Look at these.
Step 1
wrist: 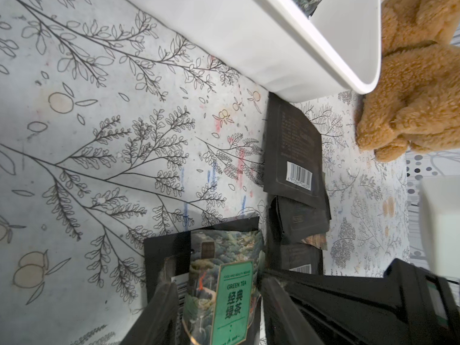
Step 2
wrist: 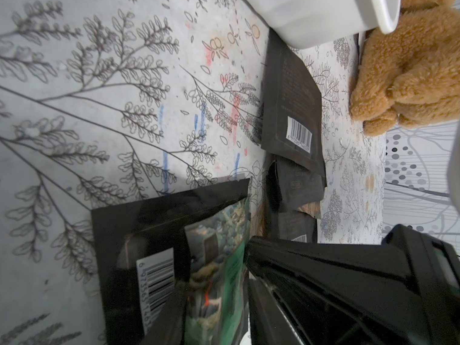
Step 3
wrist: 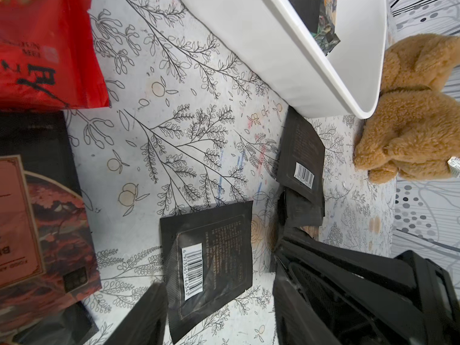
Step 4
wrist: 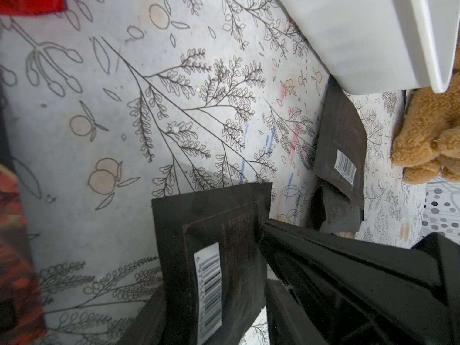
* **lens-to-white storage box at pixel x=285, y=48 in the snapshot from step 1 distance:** 11.9 centimetres
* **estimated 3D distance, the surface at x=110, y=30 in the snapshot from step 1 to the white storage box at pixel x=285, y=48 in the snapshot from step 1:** 9.4 centimetres
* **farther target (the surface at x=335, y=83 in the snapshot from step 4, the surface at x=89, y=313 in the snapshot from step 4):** the surface at x=335, y=83 in the snapshot from step 4
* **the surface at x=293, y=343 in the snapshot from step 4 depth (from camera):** 6.3 centimetres
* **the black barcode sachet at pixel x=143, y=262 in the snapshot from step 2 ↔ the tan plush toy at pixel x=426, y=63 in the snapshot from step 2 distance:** 35.3 centimetres
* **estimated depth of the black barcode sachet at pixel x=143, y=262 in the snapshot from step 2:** 8.4 centimetres
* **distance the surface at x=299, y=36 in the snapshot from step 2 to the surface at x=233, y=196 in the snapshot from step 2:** 11.6 centimetres
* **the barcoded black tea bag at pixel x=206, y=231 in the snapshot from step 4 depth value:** 8.7 centimetres
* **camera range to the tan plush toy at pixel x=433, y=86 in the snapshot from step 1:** 27.5 centimetres
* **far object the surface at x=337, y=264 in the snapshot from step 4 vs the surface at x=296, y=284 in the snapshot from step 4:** the surface at x=296, y=284 in the snapshot from step 4
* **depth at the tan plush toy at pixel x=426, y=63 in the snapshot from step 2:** 25.8 centimetres
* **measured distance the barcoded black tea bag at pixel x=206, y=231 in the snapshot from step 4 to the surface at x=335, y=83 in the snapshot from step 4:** 17.0 centimetres
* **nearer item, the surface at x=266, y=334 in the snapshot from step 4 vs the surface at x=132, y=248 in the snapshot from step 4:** the surface at x=132, y=248 in the snapshot from step 4
